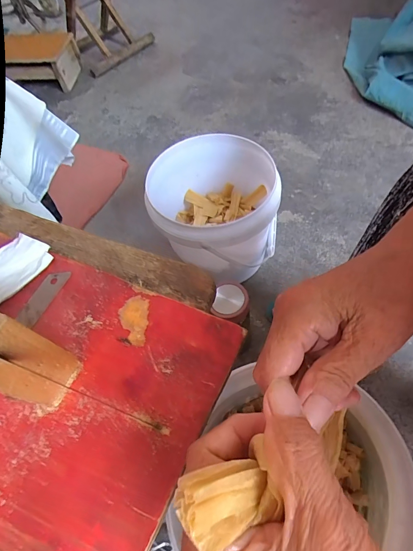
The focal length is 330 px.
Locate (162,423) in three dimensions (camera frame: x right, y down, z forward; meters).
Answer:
(-0.026, 0.090, 0.197)

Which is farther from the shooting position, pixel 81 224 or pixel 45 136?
pixel 81 224

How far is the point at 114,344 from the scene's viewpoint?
229 mm

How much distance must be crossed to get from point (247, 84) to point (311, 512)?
129.4cm

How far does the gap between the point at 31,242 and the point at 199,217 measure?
50.6 centimetres

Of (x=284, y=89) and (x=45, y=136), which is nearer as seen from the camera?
(x=45, y=136)

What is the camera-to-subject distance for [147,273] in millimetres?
270

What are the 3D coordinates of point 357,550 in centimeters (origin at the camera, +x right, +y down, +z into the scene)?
(4.9, 9.0, 9.9)

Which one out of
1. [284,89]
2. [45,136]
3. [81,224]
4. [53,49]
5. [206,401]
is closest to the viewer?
[206,401]

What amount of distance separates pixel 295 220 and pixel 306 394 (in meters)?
0.73

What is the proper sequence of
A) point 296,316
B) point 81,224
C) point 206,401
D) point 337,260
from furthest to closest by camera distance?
point 81,224, point 337,260, point 206,401, point 296,316

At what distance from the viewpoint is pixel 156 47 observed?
1297 mm

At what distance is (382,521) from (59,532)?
377 millimetres

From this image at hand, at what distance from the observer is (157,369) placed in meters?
0.22

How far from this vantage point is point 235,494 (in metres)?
0.12

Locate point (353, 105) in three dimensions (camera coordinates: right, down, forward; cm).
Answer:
(46.2, -52.7, 102.9)

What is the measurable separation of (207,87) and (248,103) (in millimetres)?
156

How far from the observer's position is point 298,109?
1081mm

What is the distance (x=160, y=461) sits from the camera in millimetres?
187

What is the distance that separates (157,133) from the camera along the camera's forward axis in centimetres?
107.6

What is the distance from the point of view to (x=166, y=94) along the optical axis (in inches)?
45.48

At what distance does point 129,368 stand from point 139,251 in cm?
10.4

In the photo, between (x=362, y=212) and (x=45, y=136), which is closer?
(x=45, y=136)
